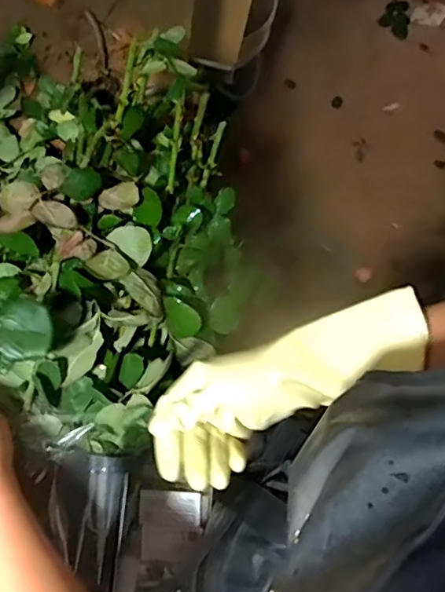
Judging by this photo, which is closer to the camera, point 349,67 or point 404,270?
point 404,270

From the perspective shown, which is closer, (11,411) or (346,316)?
(346,316)

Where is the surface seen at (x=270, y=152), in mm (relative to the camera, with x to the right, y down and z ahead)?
(123, -419, 1720)

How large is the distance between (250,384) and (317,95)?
61.59 inches

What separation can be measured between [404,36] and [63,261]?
6.004 feet

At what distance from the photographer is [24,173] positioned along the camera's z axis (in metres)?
0.650

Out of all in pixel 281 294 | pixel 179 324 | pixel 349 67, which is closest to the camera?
pixel 179 324

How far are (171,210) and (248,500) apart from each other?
1.092 ft

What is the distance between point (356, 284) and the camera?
5.414 feet

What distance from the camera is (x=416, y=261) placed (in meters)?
1.627

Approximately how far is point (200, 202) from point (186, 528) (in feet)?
1.225

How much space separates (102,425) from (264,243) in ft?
3.862

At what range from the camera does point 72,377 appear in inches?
20.24

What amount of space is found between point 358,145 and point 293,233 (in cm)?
40.9

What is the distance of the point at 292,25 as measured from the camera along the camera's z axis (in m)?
1.849

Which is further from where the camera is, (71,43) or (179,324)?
(71,43)

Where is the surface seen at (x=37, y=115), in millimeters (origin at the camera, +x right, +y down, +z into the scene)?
(-260, -251, 750)

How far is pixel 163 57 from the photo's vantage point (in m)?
0.630

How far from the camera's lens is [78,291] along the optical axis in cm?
54.5

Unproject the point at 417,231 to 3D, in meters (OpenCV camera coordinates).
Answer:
(0.545, -0.182, 1.765)

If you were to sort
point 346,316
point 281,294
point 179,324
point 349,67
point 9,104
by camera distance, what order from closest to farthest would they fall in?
point 346,316 < point 179,324 < point 9,104 < point 281,294 < point 349,67

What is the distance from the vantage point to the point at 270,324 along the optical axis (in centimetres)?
163.0

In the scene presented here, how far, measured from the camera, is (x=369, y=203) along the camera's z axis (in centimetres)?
177.8
